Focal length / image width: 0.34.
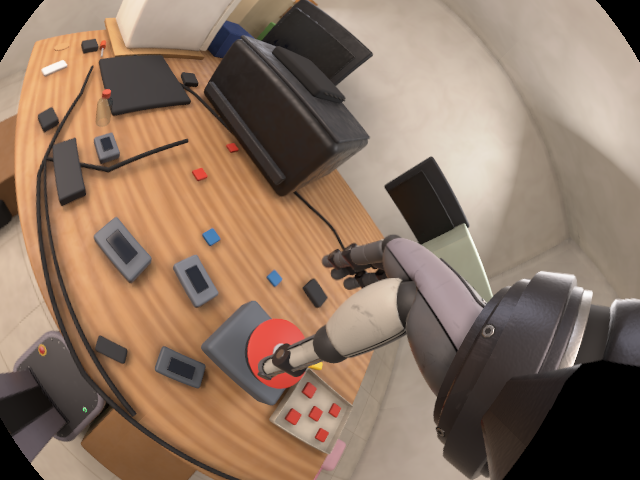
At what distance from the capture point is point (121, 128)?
47.6cm

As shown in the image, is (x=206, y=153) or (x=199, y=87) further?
(x=199, y=87)

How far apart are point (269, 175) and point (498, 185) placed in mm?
2332

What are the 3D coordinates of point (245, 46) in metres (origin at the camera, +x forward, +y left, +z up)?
(0.628, 0.309, 0.803)

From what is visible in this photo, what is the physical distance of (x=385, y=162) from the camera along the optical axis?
226.0 cm

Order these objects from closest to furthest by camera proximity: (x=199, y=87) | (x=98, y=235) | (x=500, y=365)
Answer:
(x=500, y=365), (x=98, y=235), (x=199, y=87)

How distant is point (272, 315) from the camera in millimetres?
666

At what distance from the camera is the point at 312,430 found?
540mm

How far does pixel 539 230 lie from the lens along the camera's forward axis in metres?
1.672

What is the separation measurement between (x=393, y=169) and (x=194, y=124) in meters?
2.049

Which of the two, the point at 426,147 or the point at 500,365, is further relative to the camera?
the point at 426,147

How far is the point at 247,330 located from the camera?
0.467 meters

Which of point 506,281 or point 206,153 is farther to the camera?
point 506,281

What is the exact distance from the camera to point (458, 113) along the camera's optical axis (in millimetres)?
1657

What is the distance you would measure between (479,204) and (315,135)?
217.2 centimetres

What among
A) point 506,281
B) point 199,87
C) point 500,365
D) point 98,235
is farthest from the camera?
point 506,281

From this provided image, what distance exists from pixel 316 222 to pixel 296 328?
0.631m

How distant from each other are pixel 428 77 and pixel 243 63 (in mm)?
1932

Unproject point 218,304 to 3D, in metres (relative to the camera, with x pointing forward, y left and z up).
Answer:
(0.556, 0.285, -0.181)

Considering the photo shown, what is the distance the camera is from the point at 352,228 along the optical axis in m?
1.257

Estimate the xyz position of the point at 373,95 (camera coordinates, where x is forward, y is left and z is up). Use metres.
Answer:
(1.955, -0.570, 1.540)

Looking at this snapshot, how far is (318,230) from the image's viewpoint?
1.022 meters

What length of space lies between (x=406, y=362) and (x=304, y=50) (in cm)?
316.4
